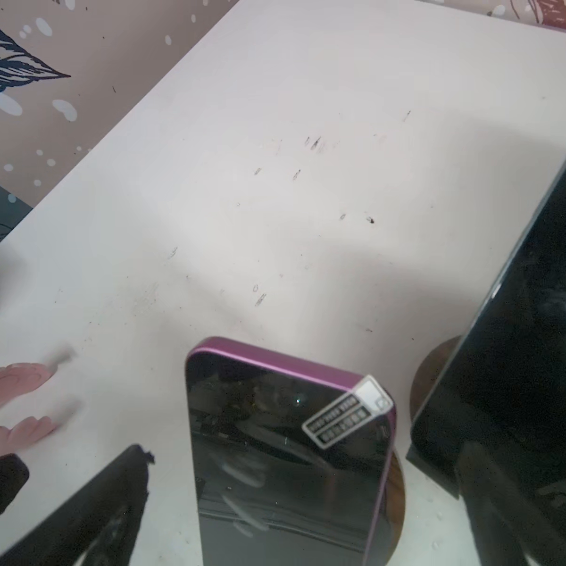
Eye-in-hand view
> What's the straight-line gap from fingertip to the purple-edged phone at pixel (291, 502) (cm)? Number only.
3.4
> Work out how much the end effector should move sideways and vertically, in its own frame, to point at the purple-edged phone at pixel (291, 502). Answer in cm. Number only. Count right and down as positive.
-0.5, 3.3
